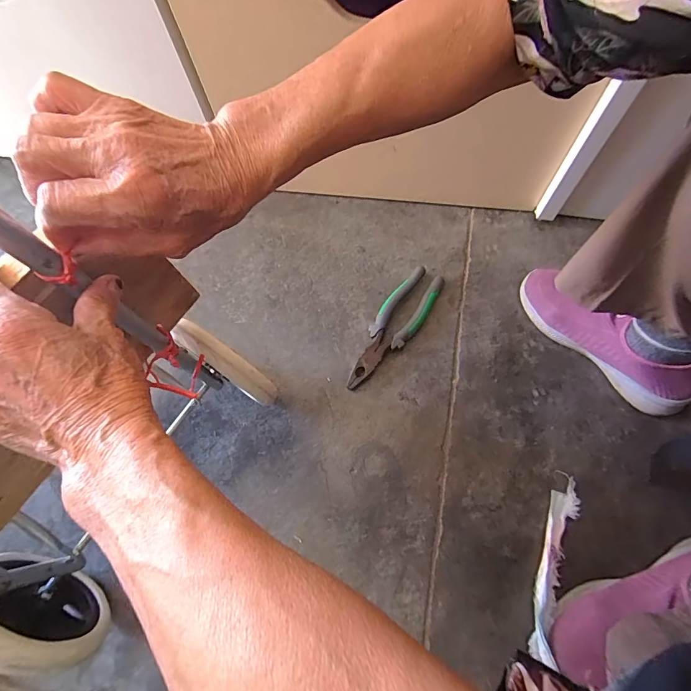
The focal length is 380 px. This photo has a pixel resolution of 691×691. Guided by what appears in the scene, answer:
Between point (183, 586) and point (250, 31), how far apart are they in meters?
0.52

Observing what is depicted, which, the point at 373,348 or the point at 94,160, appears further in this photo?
the point at 373,348

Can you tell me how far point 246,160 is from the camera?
0.738ft

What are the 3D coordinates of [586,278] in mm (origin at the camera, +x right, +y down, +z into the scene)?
(238, -66, 374)

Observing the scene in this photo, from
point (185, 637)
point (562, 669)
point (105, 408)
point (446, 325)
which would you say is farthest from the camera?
point (446, 325)

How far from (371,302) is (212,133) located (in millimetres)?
373

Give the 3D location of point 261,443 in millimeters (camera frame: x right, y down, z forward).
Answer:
(-111, 129, 501)

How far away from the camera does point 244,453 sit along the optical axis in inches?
19.59

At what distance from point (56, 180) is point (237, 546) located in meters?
0.19

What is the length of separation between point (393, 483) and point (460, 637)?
17.5cm

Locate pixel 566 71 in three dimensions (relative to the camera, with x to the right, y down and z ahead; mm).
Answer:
(134, -166, 230)

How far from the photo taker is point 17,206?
65.3cm

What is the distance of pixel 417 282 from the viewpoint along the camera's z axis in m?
0.57

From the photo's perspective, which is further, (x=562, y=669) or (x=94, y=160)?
(x=562, y=669)

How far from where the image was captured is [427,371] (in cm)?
52.6

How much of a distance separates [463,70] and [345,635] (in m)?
0.30

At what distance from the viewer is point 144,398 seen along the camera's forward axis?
0.19 m

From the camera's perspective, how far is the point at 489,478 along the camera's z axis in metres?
0.47

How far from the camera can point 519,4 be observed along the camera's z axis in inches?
8.64

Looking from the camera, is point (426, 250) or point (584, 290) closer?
point (584, 290)

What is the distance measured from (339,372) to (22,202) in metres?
0.64

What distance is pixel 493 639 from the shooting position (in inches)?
16.63

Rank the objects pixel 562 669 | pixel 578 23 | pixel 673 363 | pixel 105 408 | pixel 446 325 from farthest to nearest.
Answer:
pixel 446 325 → pixel 673 363 → pixel 562 669 → pixel 578 23 → pixel 105 408
